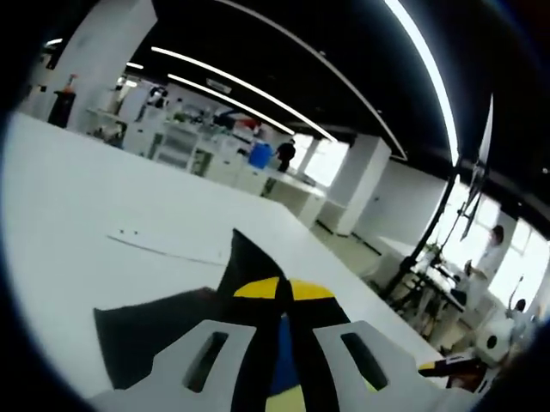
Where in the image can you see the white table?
(77, 215)

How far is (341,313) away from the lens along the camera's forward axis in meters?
0.068

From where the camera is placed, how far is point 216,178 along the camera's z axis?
84.25 inches

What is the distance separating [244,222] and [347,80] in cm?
303.3

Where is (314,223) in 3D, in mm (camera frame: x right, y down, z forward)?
(767, 516, 4269)

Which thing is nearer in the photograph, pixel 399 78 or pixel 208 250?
pixel 208 250

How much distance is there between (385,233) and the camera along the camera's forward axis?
4.186 metres

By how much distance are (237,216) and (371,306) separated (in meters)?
0.533

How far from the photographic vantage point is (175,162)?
181.5 cm

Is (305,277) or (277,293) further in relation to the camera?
(305,277)

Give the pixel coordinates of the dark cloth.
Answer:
(146, 330)

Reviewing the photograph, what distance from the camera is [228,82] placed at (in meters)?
4.950

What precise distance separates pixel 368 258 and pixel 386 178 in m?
2.432

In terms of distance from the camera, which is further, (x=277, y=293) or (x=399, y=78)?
(x=399, y=78)

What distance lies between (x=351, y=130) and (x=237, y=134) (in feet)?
12.137

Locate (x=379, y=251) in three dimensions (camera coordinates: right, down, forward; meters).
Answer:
(2.533, 1.312, 4.175)

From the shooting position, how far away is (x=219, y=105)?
18.343 ft

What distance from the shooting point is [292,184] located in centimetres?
274.9

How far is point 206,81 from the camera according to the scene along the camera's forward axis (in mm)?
4928

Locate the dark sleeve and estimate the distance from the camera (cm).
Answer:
[258,275], 13.2 cm
